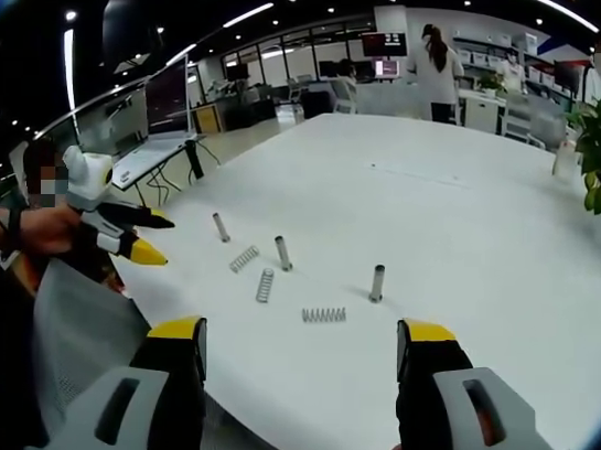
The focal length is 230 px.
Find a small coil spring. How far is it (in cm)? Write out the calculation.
Pixel: (251, 252)
Edge pixels: (232, 269), (256, 248)
Size in pixels = sqrt((256 - 232)^2 + (269 - 248)^2) = 32 px
Actual size: about 5.4 cm
Distance = focal length * actual size / size in pixels = 230 * 5.4 / 32 = 38.8 cm
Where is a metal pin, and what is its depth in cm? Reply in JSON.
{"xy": [379, 271], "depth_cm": 23.8}
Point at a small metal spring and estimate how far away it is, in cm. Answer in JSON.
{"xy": [267, 277], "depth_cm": 33.4}
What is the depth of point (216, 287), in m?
0.332
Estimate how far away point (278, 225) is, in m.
0.433
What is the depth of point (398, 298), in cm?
26.6
